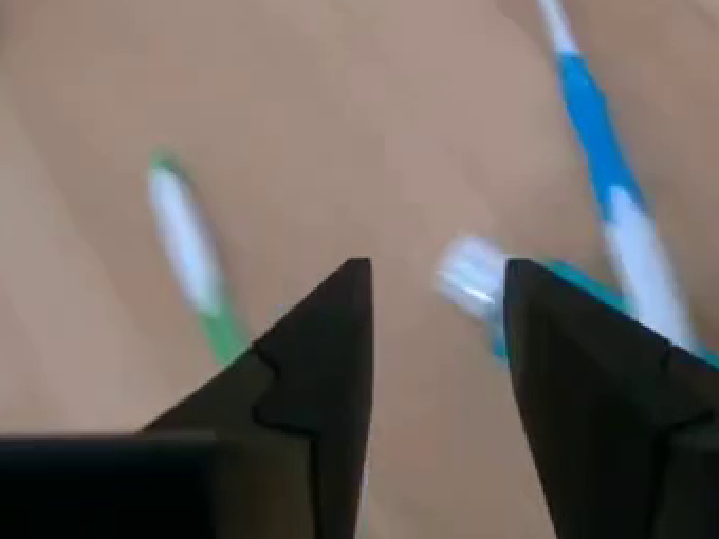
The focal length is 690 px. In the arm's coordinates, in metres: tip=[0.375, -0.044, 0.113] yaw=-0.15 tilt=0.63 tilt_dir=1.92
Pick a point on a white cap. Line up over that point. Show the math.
White cap: pixel (472, 271)
Spot straight below the gripper: (541, 294)
Error right in the image ≈ -0.022 m
Error up in the image ≈ 0.008 m
Image right, in the arm's axes = (cos(yaw), sin(yaw)) = (cos(-0.15), sin(-0.15)) = (0.989, -0.149)
Image up, in the arm's axes = (-sin(yaw), cos(yaw)) = (0.149, 0.989)
Move = error right · image right + error up · image up = -0.022 · (0.989, -0.149) + 0.008 · (0.149, 0.989) = (-0.021, 0.011) m
Goal = tip + move = (0.375, -0.044) + (-0.021, 0.011) = (0.354, -0.033) m
Distance to move = √((-0.021)² + 0.011²) = 0.024 m
Lined up already (within 0.02 m)? 0.024 ≥ 0.02, so no
